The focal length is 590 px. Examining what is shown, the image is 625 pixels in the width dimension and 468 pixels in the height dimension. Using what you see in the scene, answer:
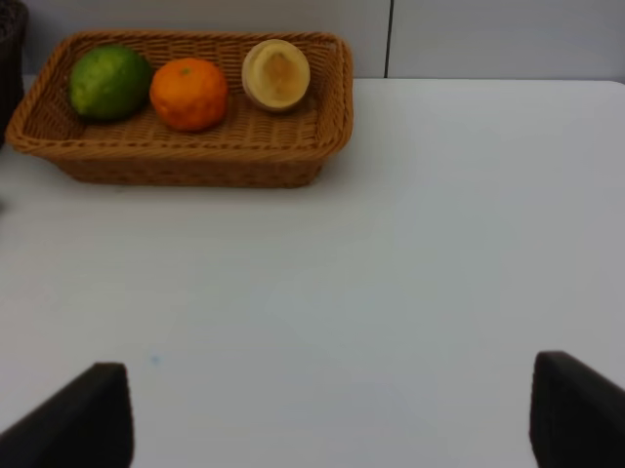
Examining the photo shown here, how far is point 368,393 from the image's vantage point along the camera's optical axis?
434 millimetres

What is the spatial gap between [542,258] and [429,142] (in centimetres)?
18.7

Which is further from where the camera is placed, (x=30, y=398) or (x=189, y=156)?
(x=189, y=156)

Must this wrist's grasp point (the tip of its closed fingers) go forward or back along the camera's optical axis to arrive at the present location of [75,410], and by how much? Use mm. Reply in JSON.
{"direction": "back", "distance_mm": 24}

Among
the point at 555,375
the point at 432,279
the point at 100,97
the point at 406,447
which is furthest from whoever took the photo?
the point at 100,97

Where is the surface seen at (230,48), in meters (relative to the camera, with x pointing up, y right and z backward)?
(0.214, -0.095, -0.680)

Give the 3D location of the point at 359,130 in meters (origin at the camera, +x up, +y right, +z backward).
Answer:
(0.119, 0.050, -0.664)

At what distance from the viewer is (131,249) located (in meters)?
0.533

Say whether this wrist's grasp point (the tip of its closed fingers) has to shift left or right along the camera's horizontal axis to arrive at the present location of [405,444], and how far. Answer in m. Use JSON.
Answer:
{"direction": "right", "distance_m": 0.059}

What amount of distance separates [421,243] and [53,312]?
1.044 ft

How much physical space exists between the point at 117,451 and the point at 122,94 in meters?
0.580

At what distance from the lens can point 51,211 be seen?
566 mm

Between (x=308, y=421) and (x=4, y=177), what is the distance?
15.76 inches

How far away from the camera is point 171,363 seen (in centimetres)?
45.0

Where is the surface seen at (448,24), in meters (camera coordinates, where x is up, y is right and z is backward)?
(0.247, 0.156, -0.699)

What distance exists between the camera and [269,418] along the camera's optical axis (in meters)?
0.419

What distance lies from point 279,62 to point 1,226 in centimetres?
31.8

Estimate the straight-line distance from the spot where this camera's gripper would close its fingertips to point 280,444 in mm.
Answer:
308

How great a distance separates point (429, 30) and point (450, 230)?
280 millimetres

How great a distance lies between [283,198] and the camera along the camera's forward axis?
1.915 ft

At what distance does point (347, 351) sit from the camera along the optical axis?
0.460 meters

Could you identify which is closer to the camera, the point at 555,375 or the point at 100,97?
the point at 555,375

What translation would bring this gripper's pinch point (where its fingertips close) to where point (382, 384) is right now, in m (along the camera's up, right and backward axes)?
(-0.080, 0.047, -0.319)

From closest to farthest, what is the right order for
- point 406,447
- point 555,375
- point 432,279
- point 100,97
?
point 555,375, point 406,447, point 432,279, point 100,97

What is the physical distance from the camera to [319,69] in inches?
27.14

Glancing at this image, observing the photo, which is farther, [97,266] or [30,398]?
[97,266]

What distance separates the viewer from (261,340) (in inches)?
18.31
